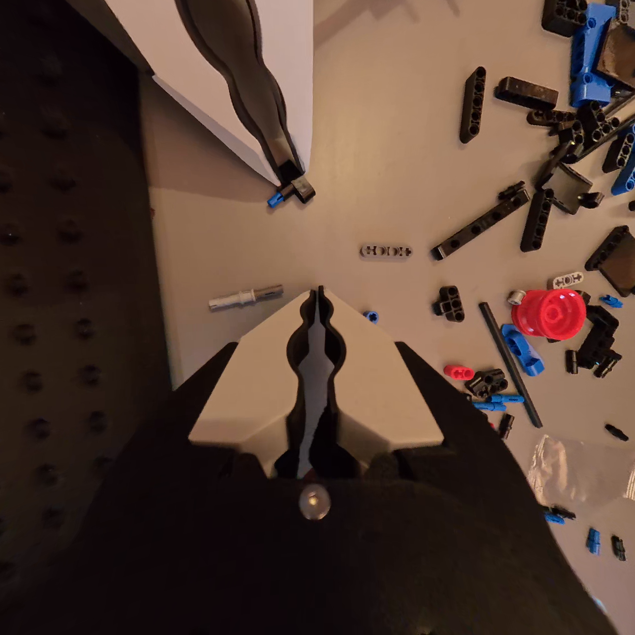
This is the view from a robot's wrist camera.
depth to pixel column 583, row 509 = 0.192 m
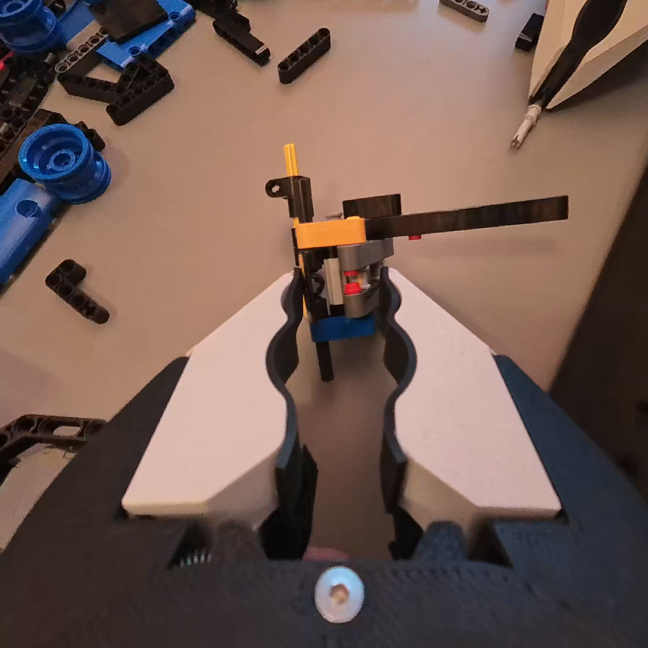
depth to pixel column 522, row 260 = 0.182 m
